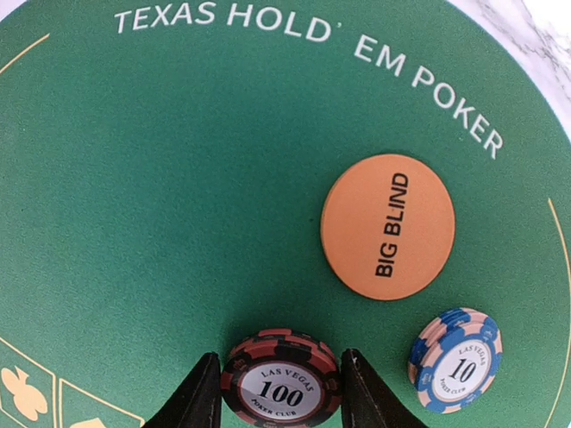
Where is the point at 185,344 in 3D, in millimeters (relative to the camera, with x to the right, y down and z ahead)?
(-33, 47, 99)

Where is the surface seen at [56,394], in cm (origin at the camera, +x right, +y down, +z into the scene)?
(-10.2, 8.4, 9.8)

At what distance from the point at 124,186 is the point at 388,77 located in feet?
0.332

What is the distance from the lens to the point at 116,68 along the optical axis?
96 millimetres

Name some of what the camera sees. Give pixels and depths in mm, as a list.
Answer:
- orange BIG BLIND button (388, 226): 98 mm

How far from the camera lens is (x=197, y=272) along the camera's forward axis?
0.098m

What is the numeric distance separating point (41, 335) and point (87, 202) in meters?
0.065

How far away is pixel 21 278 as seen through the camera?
0.316ft

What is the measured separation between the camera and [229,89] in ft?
0.320

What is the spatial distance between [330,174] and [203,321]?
0.065 m

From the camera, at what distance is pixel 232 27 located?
9.7 centimetres

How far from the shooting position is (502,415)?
4.11 inches

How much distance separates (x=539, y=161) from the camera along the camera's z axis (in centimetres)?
10.2

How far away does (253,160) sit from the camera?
0.098 metres

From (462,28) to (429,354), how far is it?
13.3 centimetres
